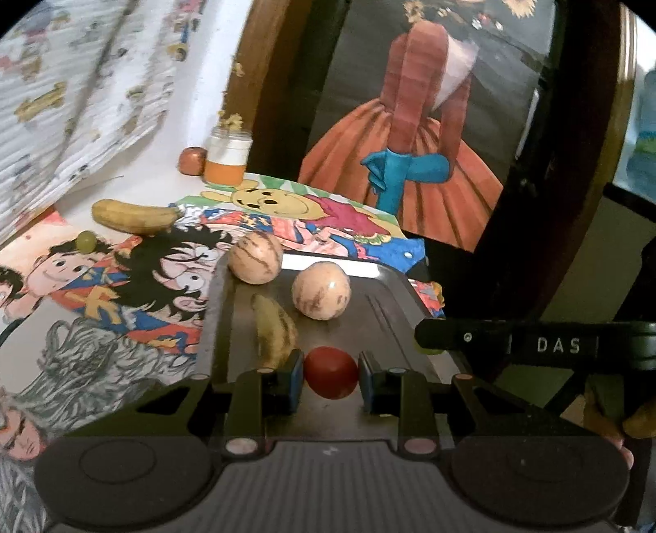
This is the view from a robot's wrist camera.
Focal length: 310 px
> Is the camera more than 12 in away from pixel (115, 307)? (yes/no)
No
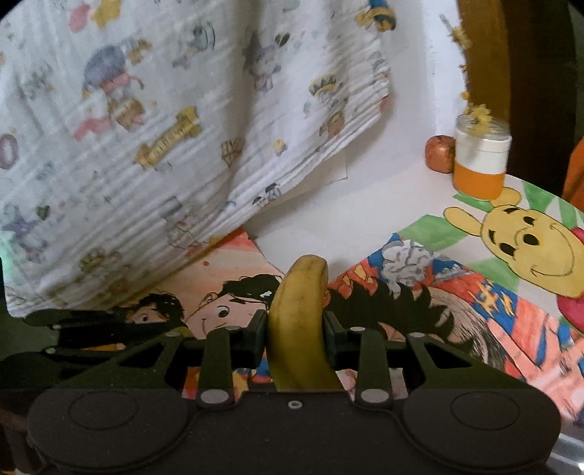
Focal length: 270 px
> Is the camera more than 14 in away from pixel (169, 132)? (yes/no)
No
